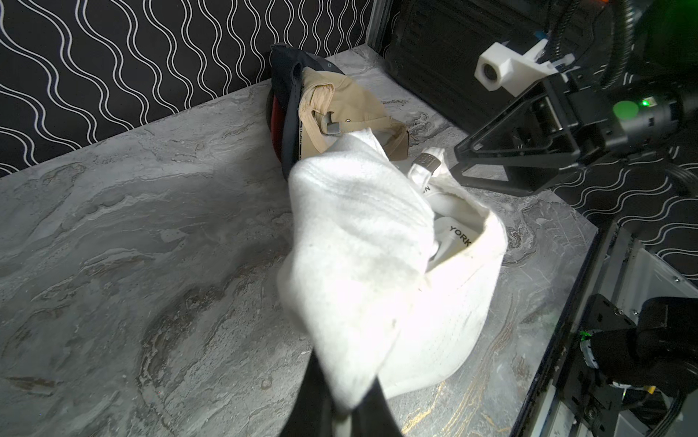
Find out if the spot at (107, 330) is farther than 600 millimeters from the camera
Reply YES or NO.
NO
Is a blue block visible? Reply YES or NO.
NO
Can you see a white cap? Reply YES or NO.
YES
